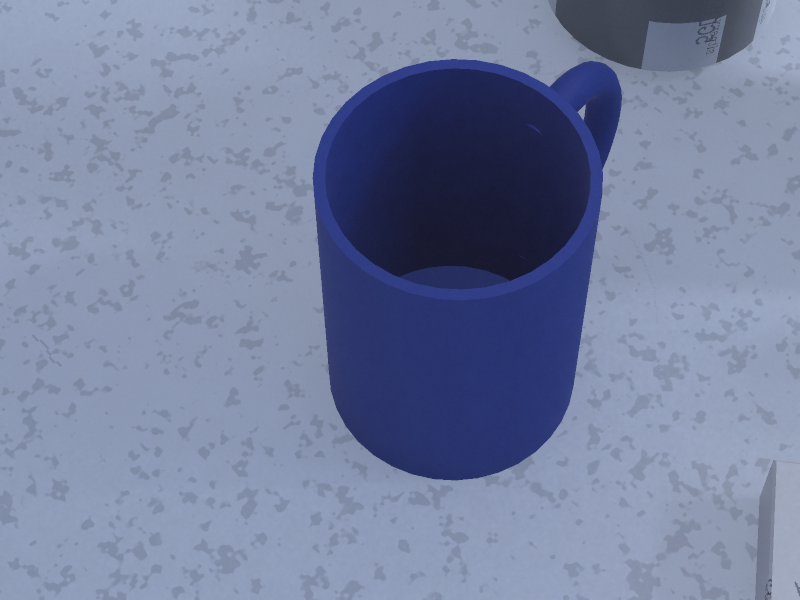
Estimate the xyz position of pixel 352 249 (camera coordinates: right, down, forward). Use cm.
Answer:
(-1.1, -1.2, 46.4)

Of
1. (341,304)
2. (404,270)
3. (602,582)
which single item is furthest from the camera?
(404,270)

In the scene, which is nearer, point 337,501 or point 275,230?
point 337,501

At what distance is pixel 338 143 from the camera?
487 millimetres

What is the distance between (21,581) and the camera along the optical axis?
53.0cm

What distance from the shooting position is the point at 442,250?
56.7 centimetres

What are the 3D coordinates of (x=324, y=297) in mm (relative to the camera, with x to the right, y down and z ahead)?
(-20, -1, 509)

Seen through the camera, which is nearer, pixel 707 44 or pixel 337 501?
pixel 337 501

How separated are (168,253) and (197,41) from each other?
3.19 inches

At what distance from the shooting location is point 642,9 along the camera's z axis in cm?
58.5

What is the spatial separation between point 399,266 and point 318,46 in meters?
0.094

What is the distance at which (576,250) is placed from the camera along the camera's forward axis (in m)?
0.464

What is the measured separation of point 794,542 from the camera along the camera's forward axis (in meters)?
0.506

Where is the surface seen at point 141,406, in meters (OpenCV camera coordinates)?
(-0.075, 0.031, 0.557)

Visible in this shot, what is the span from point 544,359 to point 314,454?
0.084 meters

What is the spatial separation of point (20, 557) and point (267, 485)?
2.80 inches

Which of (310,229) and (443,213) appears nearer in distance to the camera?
(443,213)

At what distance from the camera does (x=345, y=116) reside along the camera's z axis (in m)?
0.484

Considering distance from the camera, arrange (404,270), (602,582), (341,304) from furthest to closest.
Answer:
(404,270) > (602,582) > (341,304)

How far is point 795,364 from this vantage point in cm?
56.2

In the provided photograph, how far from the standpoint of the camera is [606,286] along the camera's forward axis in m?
0.576

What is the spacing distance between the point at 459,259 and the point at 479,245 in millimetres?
11
